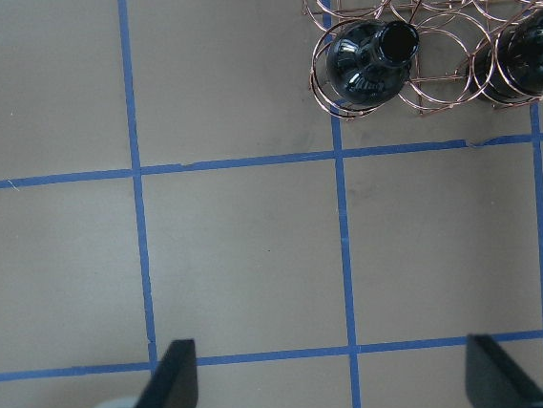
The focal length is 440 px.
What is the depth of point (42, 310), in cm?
54.2
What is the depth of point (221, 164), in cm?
53.2
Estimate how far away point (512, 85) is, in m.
0.413
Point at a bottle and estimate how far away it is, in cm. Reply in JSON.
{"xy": [370, 77], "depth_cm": 35.0}
